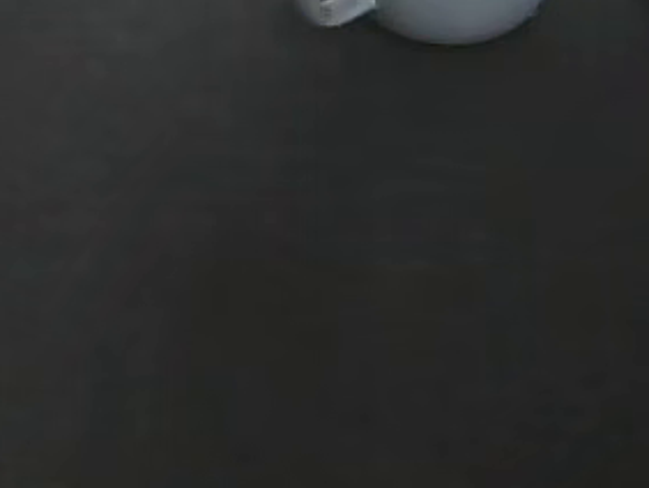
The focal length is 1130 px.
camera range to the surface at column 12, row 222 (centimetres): 39.0
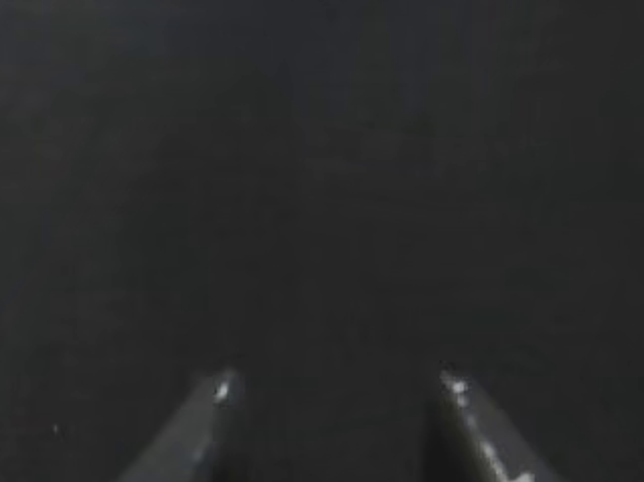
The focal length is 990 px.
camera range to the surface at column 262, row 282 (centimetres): 34.2
